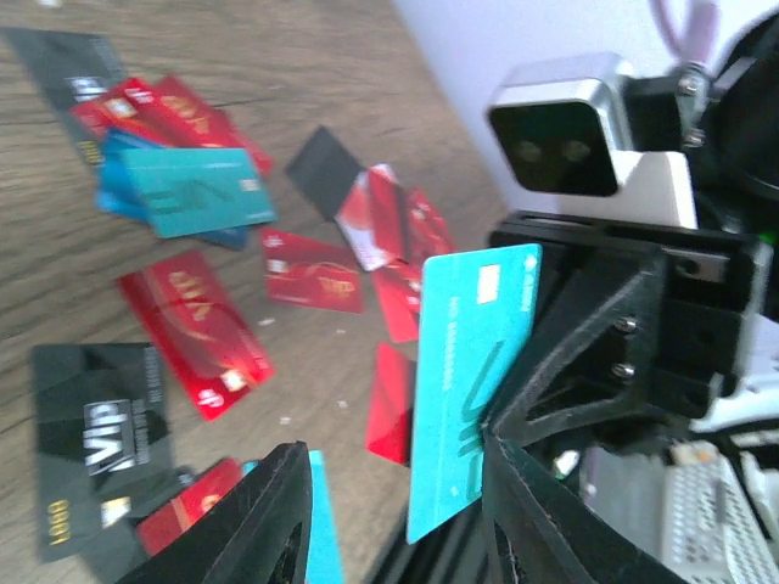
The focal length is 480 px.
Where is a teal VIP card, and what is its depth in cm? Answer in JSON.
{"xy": [192, 191], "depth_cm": 28.4}
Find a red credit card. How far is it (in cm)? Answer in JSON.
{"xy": [177, 297], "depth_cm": 25.5}
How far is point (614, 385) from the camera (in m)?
0.179
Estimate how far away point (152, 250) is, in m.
0.255
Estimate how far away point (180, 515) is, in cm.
21.5
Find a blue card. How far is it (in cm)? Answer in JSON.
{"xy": [477, 292], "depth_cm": 13.4}
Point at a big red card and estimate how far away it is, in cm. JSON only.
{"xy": [172, 520], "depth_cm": 21.2}
